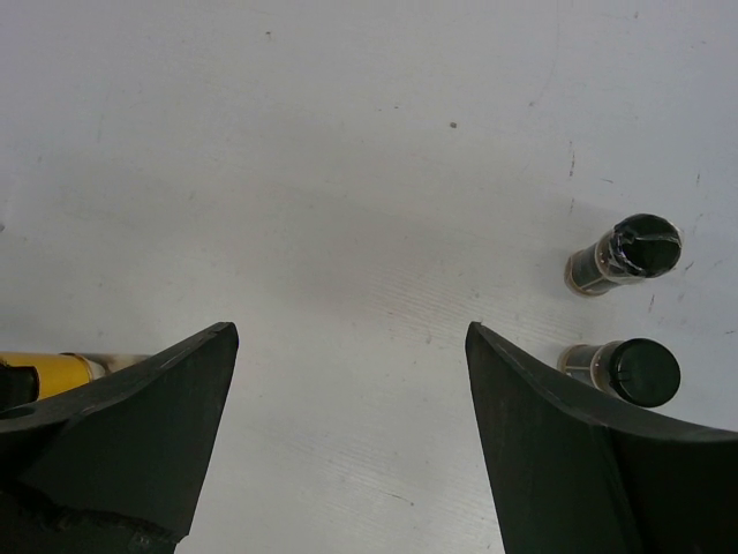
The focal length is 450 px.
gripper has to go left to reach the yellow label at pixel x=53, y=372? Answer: Yep.
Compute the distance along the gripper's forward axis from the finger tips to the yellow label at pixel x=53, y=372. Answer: Roughly 44 mm.
